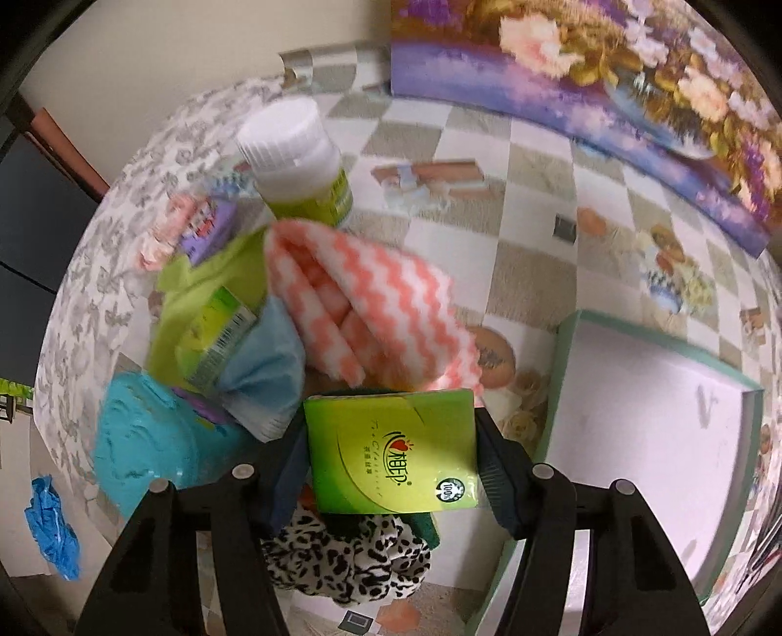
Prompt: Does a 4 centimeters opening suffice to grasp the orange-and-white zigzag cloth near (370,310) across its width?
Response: no

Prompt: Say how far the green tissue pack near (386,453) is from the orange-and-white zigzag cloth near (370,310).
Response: Best guess: 7.0 centimeters.

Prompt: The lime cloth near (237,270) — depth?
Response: It's roughly 21.5 centimeters from the lens.

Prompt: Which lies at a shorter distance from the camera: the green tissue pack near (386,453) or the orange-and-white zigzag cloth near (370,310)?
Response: I'd say the green tissue pack.

